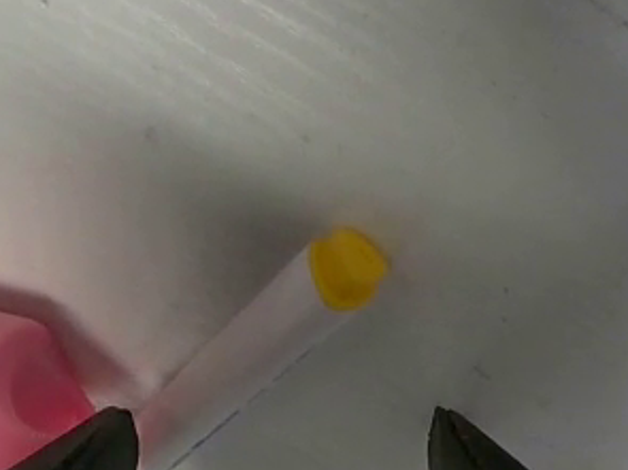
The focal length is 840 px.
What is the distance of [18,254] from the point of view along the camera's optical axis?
15.0 centimetres

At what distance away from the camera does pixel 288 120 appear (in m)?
0.125

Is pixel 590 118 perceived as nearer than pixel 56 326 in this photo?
Yes

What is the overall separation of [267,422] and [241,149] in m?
0.056

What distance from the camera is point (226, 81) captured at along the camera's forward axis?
0.406ft

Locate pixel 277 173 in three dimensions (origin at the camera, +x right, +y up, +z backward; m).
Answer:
(-0.006, 0.009, -0.129)

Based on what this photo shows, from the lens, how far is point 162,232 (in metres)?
0.140

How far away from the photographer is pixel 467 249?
0.128 metres

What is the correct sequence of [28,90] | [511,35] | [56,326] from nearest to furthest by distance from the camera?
1. [511,35]
2. [28,90]
3. [56,326]

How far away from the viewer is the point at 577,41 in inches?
4.31

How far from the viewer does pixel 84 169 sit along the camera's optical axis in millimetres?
138

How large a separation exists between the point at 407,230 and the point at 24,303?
75 mm

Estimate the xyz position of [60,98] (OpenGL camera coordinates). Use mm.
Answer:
(-39, 21, -132)

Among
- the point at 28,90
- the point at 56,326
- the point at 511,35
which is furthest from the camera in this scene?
the point at 56,326

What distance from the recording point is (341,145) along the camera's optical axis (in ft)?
0.408

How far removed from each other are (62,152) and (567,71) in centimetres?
7.8

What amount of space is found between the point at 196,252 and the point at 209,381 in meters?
0.027

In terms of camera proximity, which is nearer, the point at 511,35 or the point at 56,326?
the point at 511,35

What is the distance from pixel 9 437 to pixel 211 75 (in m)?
0.065

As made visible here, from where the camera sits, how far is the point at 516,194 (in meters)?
0.122

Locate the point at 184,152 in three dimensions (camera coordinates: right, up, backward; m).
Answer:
(-0.020, 0.013, -0.131)

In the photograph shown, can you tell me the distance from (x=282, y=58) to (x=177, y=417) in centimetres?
7.5

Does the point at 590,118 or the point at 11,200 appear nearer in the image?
the point at 590,118
